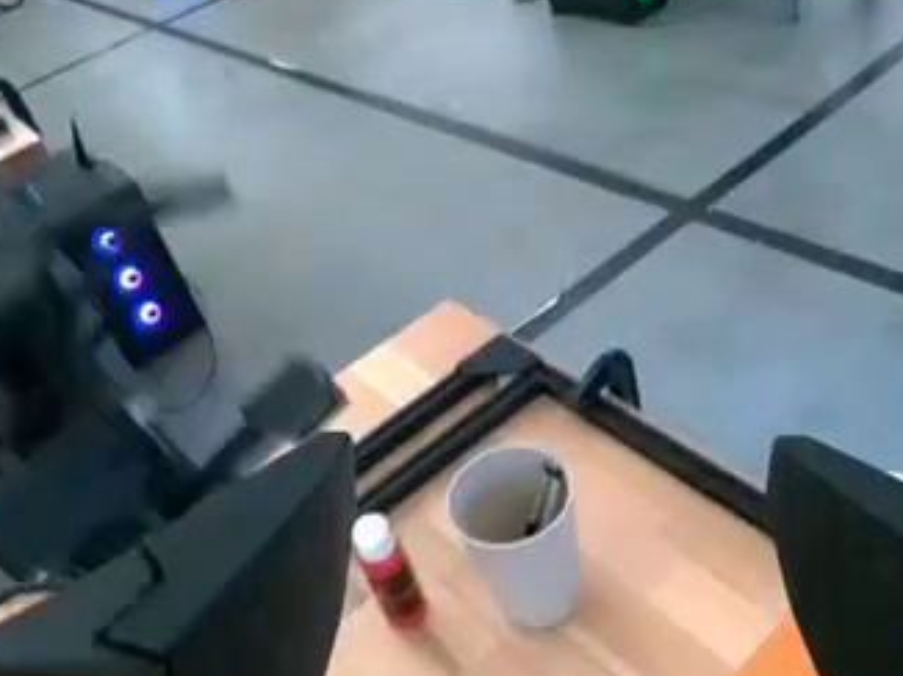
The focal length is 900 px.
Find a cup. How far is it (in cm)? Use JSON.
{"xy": [524, 552], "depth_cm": 57.4}
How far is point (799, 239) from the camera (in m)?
2.302
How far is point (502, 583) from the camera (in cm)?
60.7
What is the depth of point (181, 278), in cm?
247.4
